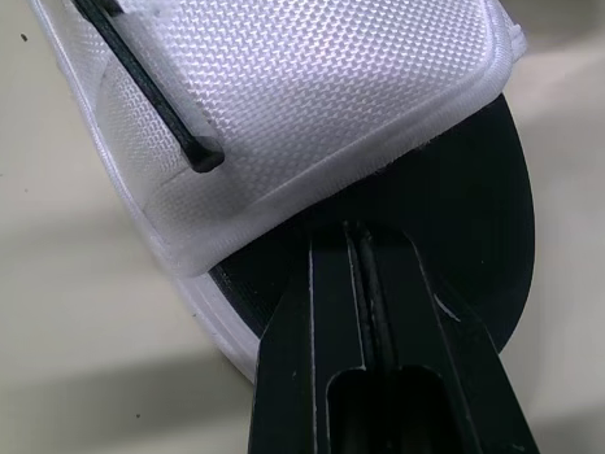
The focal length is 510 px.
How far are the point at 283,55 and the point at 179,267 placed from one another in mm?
45

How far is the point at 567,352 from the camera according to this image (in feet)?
0.406

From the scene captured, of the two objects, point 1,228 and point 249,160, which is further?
point 1,228

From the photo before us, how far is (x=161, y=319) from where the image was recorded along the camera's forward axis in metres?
0.109

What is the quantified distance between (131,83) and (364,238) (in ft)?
0.163

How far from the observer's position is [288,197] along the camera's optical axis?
86mm

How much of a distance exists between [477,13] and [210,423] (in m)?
0.097

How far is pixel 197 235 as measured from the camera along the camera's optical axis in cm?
9.2

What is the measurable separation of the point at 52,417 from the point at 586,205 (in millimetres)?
142

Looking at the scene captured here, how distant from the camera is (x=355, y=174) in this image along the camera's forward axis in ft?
0.291

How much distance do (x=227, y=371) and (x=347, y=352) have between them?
0.169ft

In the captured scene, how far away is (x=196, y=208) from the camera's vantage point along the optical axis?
89 millimetres

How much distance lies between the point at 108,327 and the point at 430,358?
0.234ft

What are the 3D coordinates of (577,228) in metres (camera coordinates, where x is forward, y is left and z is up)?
(0.138, -0.076, -0.001)

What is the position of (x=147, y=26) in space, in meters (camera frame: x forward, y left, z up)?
(0.084, 0.026, 0.034)

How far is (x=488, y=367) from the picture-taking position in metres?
0.063

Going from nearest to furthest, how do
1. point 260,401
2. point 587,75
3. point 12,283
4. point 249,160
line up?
point 260,401, point 249,160, point 12,283, point 587,75

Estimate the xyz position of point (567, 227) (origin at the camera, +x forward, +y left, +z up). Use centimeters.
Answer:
(13.7, -7.3, 0.0)

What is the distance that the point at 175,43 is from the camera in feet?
0.275

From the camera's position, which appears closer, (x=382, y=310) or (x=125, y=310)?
(x=382, y=310)

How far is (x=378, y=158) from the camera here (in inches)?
3.54

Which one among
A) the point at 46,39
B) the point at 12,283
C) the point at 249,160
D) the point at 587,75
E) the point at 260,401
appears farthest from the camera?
the point at 587,75

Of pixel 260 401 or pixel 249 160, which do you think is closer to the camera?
pixel 260 401
